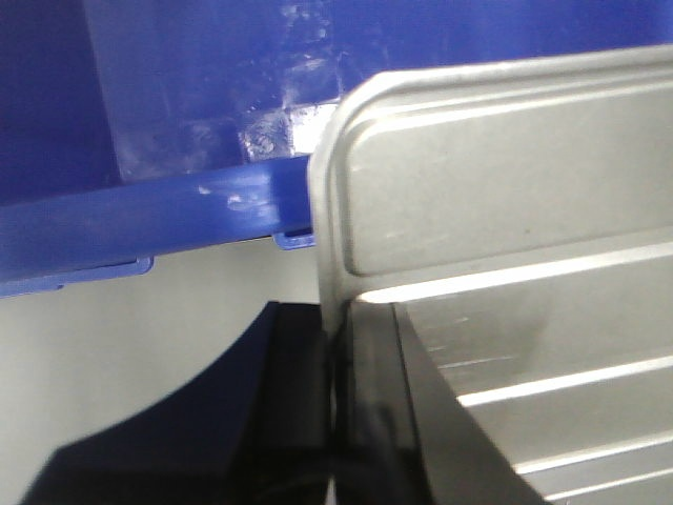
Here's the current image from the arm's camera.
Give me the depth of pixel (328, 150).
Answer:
10.9 cm
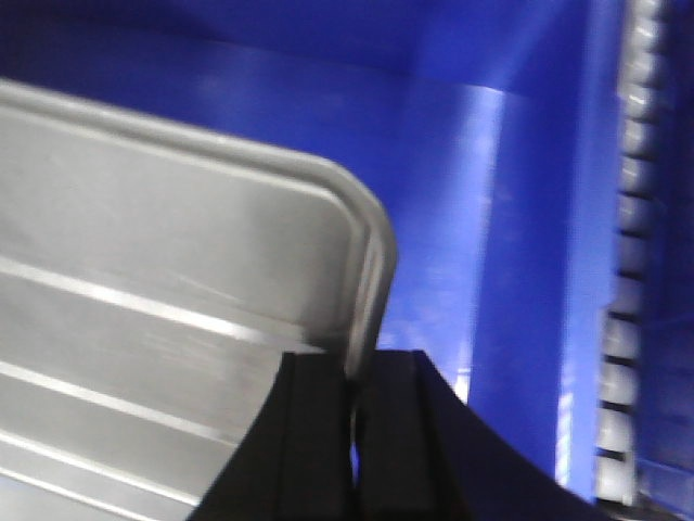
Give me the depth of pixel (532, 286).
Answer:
32.1 cm
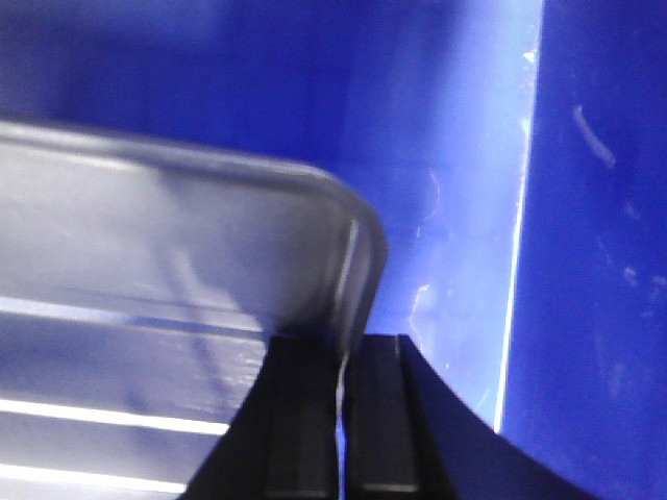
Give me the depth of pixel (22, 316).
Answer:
12.7 cm
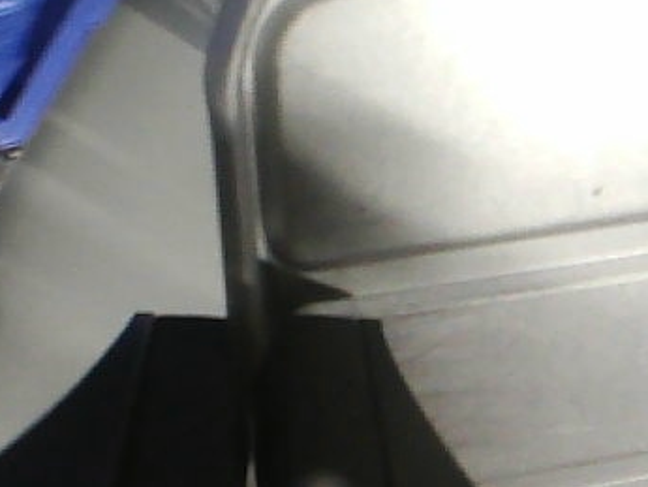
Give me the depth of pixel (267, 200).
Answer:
12.6 cm
